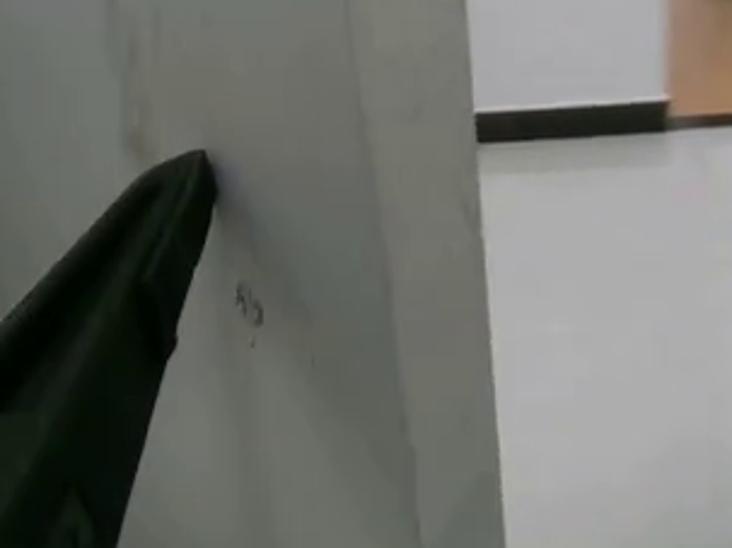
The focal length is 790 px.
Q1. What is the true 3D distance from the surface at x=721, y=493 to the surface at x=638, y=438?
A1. 11.5 centimetres.

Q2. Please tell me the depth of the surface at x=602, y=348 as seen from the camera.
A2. 109.0 centimetres.

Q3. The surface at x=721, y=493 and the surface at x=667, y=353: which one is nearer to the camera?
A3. The surface at x=721, y=493.

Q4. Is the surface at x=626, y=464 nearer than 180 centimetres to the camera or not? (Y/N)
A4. Y.

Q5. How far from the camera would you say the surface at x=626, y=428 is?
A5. 95.9 centimetres.

